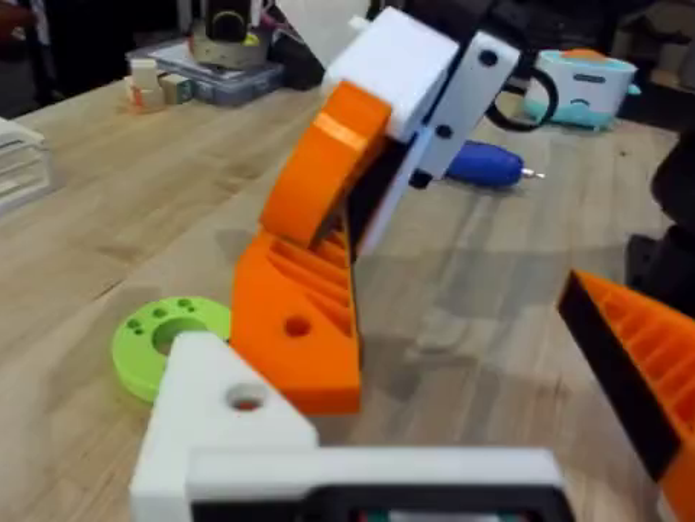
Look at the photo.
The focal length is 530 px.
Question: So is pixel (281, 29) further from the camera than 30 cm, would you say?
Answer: yes

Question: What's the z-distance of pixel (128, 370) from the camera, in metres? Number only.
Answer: 0.323

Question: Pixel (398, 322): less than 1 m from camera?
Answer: yes

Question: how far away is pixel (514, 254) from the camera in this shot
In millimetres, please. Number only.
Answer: 520

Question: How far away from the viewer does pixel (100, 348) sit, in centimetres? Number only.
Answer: 35.7

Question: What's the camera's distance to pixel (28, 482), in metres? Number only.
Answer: 0.277

